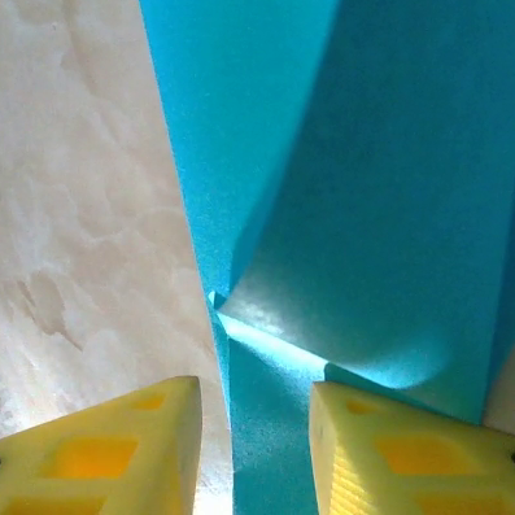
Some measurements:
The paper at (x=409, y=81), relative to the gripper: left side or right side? right
